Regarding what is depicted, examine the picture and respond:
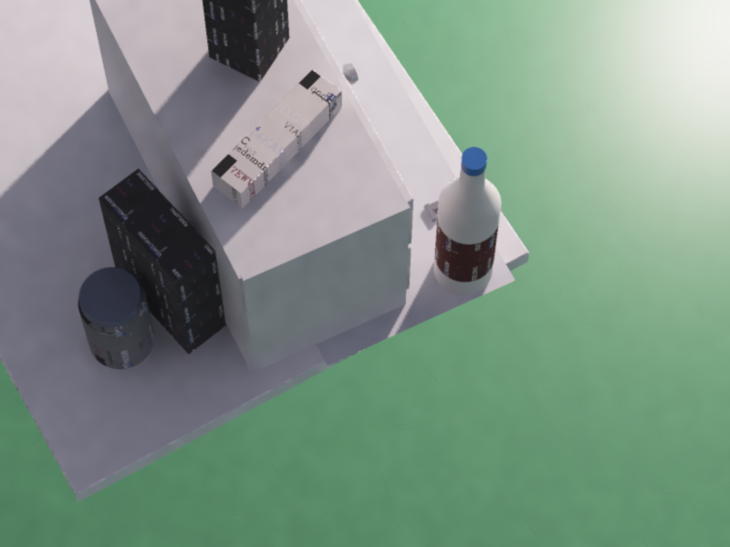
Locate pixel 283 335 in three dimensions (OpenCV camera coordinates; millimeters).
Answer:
(-100, 76, 2657)

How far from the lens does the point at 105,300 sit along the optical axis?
102.49 inches

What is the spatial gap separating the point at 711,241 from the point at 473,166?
1109 mm

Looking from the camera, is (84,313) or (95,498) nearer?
(84,313)

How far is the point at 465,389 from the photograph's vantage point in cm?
340.6

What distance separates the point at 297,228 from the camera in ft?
8.191

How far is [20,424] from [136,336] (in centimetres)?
79.5

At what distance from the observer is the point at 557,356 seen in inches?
135.06

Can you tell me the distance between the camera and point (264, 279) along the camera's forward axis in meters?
2.491

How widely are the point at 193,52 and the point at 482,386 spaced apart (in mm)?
1004

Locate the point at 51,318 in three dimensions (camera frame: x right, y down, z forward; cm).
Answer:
(-39.8, 5.7, 274.7)

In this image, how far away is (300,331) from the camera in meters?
2.673

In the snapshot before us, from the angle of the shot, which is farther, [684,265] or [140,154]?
[684,265]

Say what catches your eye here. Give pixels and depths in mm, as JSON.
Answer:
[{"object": "box", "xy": [164, 260], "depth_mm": 2537}]

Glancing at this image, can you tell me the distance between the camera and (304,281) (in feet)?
8.359

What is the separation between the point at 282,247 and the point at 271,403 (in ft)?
3.085

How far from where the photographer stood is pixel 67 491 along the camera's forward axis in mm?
3333

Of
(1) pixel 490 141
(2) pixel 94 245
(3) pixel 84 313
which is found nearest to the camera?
(3) pixel 84 313
